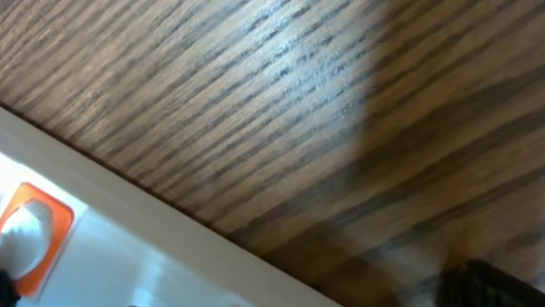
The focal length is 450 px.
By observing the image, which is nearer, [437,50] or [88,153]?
[437,50]

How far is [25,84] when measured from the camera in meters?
0.113

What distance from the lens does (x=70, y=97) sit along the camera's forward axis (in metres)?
0.111

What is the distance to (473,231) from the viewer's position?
0.101m

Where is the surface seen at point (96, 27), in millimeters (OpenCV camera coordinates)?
(-43, -31, 105)

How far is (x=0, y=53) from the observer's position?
4.41 inches

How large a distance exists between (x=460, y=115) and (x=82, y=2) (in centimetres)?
9.0

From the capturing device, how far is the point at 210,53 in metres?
0.101

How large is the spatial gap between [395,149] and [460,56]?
0.023 m

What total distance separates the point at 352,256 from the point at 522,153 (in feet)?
0.138

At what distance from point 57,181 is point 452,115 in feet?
0.283

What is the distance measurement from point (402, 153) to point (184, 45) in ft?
0.178

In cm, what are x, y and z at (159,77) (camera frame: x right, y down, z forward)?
(-2.7, -1.8, 10.5)

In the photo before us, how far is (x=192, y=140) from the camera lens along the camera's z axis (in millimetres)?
108

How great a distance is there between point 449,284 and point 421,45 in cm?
5.3

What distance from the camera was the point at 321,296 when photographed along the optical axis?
0.108m

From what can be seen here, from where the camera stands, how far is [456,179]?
0.099 metres

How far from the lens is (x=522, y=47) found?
89 mm

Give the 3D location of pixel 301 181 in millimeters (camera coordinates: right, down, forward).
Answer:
(6, 6, 106)
